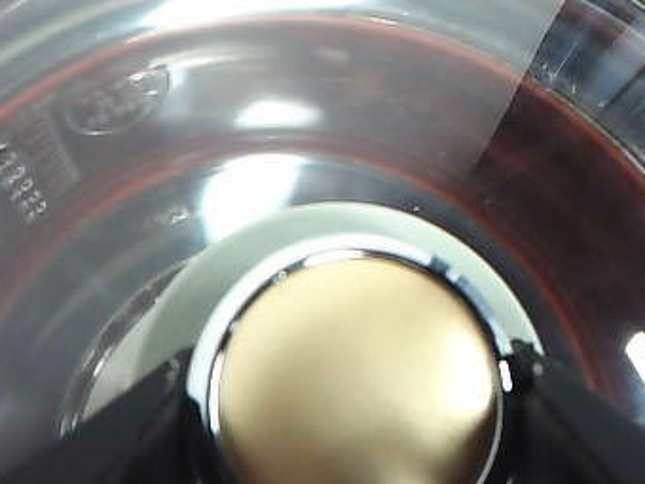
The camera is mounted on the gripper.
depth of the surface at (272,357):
11 cm
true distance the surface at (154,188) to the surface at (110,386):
5 cm
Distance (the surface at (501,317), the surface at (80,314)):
12 cm
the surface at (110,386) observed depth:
19 cm
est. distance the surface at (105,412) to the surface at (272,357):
2 cm
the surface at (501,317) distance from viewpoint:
12 cm
